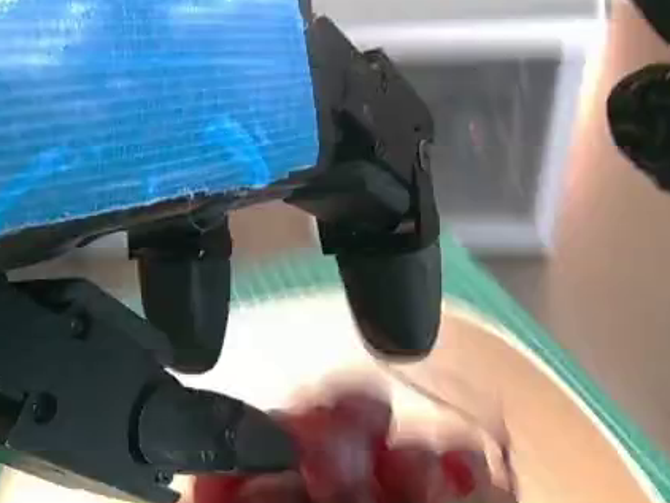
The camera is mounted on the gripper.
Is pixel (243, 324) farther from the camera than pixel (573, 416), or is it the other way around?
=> pixel (243, 324)
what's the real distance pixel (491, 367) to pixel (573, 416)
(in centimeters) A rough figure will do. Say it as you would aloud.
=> five centimetres
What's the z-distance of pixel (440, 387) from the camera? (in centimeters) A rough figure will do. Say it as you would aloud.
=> thirty-one centimetres
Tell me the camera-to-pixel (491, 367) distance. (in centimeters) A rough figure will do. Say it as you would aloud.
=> twenty-nine centimetres
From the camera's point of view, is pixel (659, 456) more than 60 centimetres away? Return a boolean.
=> false
